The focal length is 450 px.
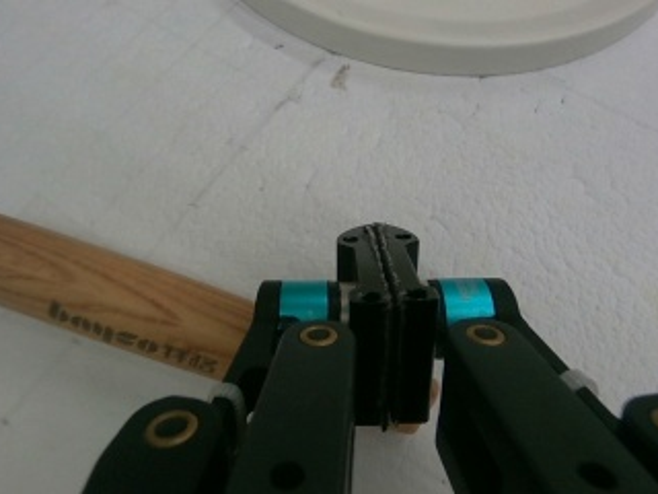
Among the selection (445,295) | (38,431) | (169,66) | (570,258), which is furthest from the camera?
(169,66)

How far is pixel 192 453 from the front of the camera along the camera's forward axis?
5.2cm

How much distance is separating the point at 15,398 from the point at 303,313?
7.9 cm

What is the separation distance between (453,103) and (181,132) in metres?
0.087

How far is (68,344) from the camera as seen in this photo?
0.366ft

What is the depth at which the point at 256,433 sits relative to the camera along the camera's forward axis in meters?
0.052

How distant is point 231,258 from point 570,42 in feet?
0.425

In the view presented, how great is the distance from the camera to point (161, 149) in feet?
0.441

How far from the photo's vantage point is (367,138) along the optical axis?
138 mm

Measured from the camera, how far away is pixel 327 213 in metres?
0.128

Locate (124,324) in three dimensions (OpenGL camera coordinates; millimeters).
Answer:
(-49, -19, -107)

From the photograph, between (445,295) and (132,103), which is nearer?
(445,295)

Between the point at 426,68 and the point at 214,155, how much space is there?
0.249ft

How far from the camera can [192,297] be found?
10.8 centimetres

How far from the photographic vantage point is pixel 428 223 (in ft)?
0.420

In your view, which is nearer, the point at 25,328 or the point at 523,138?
the point at 25,328

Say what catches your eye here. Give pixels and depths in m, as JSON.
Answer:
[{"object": "wooden handle", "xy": [77, 287], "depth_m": 0.109}]

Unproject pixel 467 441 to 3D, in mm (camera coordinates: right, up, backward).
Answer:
(21, -30, -68)
